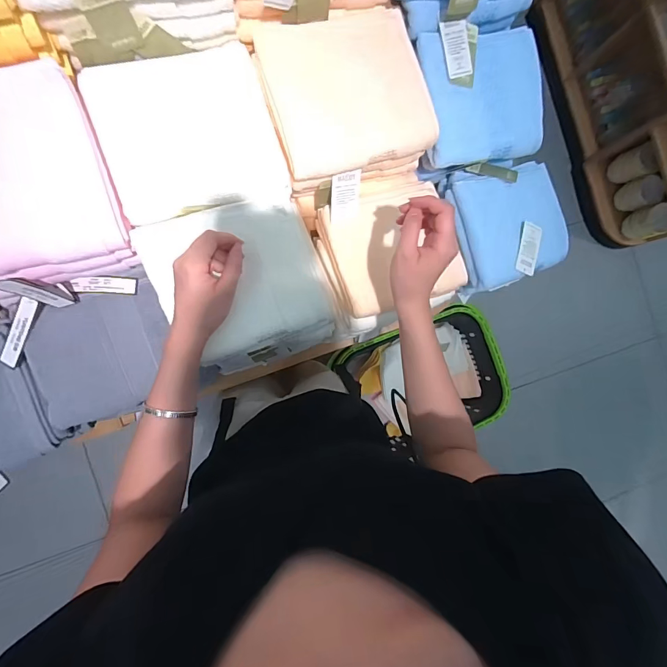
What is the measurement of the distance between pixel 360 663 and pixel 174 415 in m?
0.306

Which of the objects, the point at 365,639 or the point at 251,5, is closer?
the point at 365,639

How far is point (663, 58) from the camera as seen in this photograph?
127.5cm

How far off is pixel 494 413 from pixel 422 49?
95.7cm

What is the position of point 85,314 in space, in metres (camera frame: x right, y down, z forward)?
(-0.316, -0.024, 0.479)

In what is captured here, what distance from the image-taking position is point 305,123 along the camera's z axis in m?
0.422

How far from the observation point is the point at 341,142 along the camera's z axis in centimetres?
43.7

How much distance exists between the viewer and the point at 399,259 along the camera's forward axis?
0.398 m

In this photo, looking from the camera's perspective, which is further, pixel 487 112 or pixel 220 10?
pixel 487 112

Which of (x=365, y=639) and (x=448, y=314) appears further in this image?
(x=448, y=314)

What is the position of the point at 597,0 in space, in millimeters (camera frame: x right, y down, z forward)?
(1009, -1273, 1441)

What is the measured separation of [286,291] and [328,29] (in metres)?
0.302

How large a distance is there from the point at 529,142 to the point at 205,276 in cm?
49.4

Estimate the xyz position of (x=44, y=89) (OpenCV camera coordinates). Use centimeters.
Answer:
(-33.1, -28.0, 43.2)

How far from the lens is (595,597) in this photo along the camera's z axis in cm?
19.6

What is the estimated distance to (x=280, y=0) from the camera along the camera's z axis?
39.3 centimetres

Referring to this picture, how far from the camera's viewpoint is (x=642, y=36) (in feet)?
4.366

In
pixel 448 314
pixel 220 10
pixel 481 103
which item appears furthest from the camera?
pixel 448 314

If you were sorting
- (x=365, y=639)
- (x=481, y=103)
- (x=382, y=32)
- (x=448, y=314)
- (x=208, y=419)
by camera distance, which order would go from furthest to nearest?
(x=448, y=314), (x=208, y=419), (x=481, y=103), (x=382, y=32), (x=365, y=639)

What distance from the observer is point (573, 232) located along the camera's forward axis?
5.799 feet

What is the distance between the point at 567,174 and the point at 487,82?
1528mm

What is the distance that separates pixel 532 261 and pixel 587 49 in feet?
5.188

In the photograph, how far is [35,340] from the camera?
456mm
